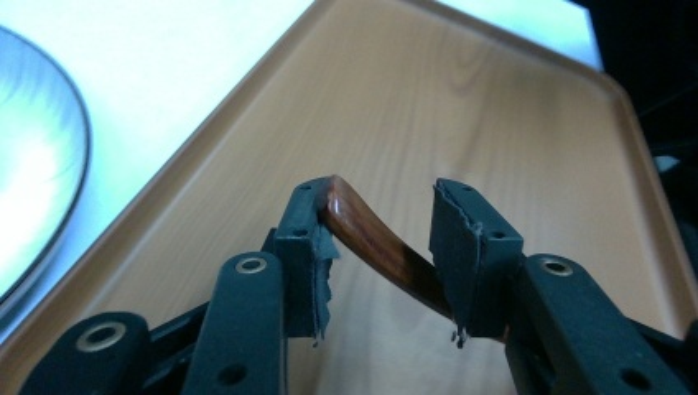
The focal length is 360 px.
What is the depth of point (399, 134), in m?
0.216
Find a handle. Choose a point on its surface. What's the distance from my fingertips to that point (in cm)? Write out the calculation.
Where the fingertips would meet: pixel (379, 221), depth ≈ 11.4 cm
Handle: pixel (379, 247), depth ≈ 9.3 cm
Ahead = object depth − fingertip depth = 9.3 − 11.4 = -2.1 cm
Right of the fingertips ≈ -0.2 cm
Down from the fingertips ≈ 0.6 cm
Total distance = √(ahead² + right² + down²) = √((-2.1)² + (-0.2)² + 0.6²) = 2.2 cm
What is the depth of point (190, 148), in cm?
16.2
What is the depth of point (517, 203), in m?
0.207
